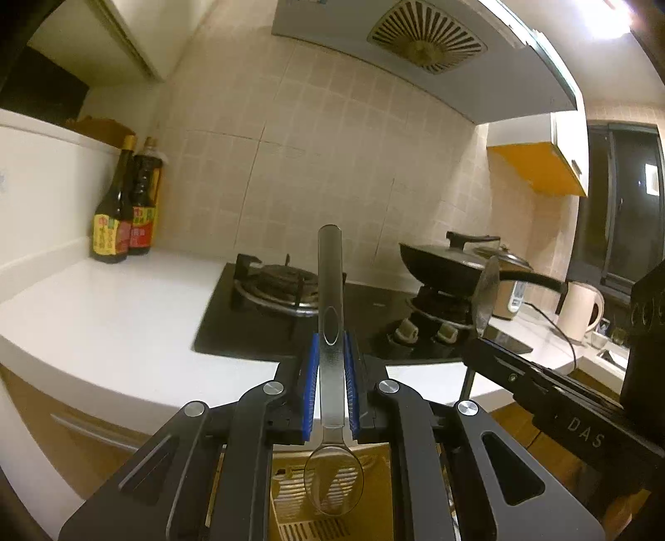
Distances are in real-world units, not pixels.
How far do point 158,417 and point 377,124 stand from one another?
0.897 meters

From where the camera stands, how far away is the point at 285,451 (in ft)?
0.415

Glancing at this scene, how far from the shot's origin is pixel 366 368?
0.091 meters

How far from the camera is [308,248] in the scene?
0.777 meters

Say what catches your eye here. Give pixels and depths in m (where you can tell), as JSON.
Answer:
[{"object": "clear plastic spoon", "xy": [331, 299]}, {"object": "white counter", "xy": [104, 324]}, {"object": "white kettle", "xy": [582, 308]}, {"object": "beige slotted utensil holder", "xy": [287, 495]}, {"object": "black gas hob", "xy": [374, 316], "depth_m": 0.506}]

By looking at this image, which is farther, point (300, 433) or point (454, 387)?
point (454, 387)

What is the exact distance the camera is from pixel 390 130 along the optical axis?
0.749 meters

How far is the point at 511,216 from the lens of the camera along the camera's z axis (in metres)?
1.038

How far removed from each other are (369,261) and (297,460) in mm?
758

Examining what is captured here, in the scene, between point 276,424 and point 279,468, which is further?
point 279,468

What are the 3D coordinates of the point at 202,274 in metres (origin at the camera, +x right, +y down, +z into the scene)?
(-0.284, -0.005, 0.508)

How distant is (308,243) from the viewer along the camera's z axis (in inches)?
30.45

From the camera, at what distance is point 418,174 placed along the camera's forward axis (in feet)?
2.697

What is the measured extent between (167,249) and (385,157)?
2.438ft

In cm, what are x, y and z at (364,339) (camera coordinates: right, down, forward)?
(4.9, 9.7, 38.4)

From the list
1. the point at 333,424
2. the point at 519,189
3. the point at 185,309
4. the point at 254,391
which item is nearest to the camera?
the point at 254,391

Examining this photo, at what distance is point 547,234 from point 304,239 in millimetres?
1286

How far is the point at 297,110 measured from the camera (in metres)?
0.650
